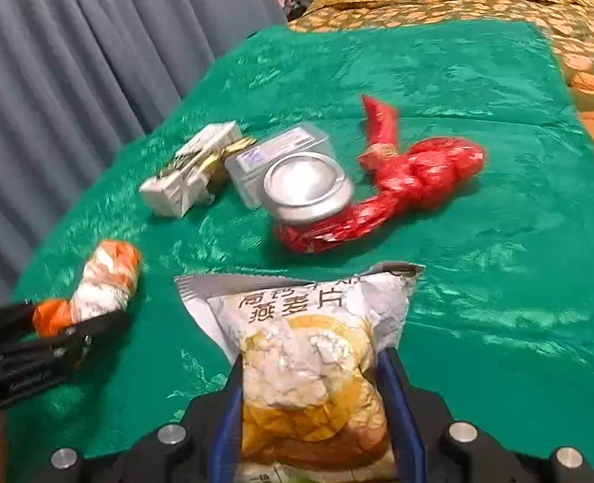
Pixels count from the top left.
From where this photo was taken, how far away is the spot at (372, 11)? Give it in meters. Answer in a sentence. Seen from the camera, the spot at (372, 11) lies at a depth of 0.875 meters.
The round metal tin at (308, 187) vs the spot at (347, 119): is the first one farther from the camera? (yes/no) no
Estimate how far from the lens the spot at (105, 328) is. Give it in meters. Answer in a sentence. Looking through the camera, the spot at (105, 328) is about 0.218 meters away.
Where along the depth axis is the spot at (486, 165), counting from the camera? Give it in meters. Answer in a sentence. From the lens, the spot at (486, 165) is about 0.266 meters away.
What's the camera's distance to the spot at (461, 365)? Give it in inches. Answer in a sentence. The z-distance from the camera to the spot at (461, 365) is 6.2 inches.
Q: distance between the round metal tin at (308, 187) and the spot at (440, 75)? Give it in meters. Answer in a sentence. The segment joining the round metal tin at (308, 187) and the spot at (440, 75) has a length of 0.324 meters.
